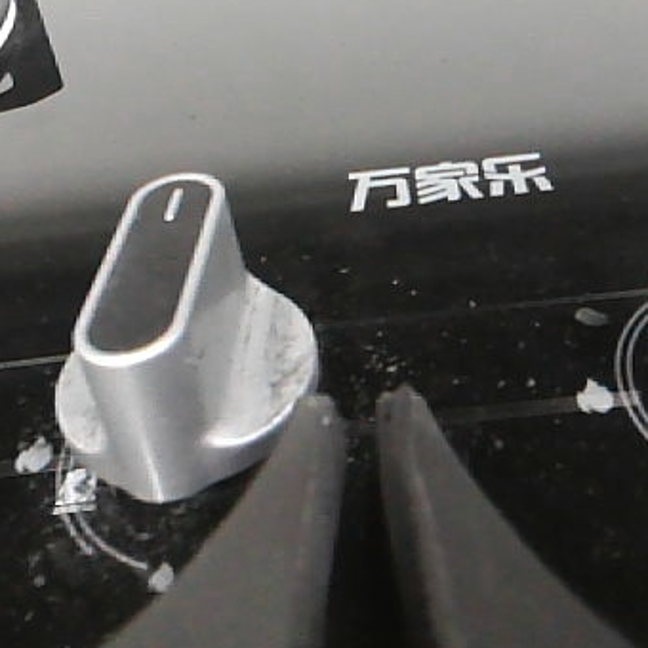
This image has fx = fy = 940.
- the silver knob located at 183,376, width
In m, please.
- 0.040 metres
